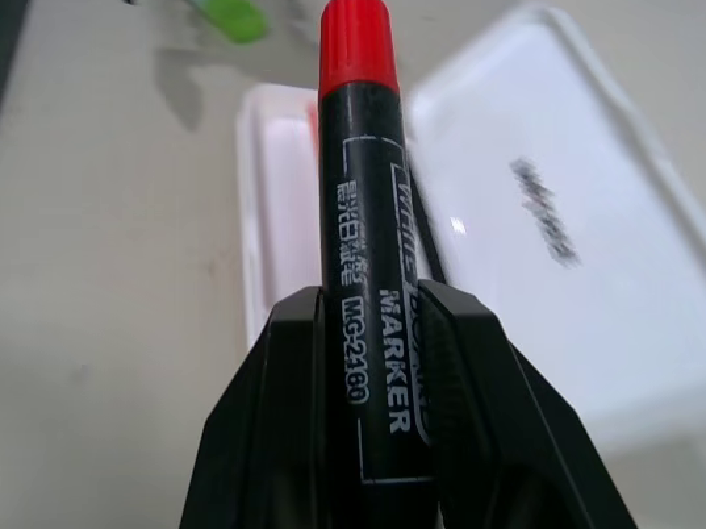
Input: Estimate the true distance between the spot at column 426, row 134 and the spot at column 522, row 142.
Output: They're about 5.6 cm apart.
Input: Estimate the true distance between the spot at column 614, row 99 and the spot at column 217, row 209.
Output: They're about 16.9 cm apart.
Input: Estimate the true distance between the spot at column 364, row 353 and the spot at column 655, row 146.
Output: They're about 15.5 cm apart.
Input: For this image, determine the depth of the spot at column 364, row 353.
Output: Around 8.3 cm.
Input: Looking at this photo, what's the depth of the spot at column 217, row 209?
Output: Maybe 23.6 cm.
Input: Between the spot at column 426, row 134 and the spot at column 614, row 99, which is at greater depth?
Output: I'd go with the spot at column 426, row 134.
